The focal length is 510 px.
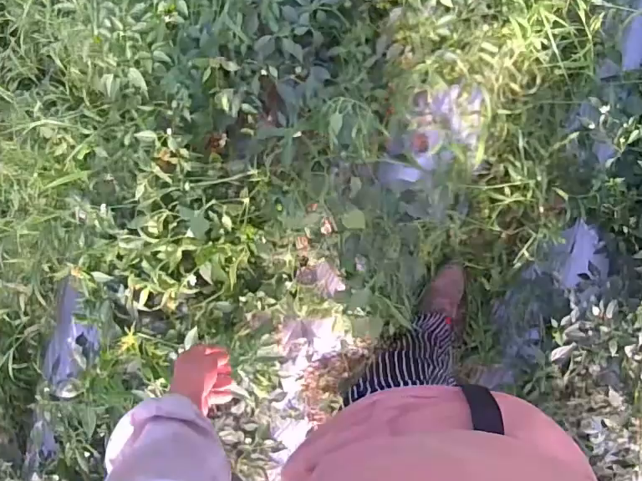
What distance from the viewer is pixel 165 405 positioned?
0.52 m

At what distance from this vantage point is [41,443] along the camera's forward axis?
108.9 centimetres

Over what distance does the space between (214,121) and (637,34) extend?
1.17 m

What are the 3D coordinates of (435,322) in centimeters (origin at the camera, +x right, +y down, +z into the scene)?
(27.1, 20.0, 120.7)

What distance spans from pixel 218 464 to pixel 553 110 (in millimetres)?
1151

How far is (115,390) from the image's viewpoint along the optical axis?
3.222 feet

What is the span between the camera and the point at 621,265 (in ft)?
3.55

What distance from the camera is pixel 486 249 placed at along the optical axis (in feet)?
3.95

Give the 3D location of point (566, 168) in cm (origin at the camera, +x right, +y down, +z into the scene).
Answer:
(59.8, -17.3, 114.5)

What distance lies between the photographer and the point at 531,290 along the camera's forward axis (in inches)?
45.90

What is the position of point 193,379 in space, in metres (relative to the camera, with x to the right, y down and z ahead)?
(-0.171, 0.179, 0.636)

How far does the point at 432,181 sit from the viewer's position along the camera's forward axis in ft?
3.97

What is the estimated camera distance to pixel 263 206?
1089mm

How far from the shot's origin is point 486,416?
47.3cm
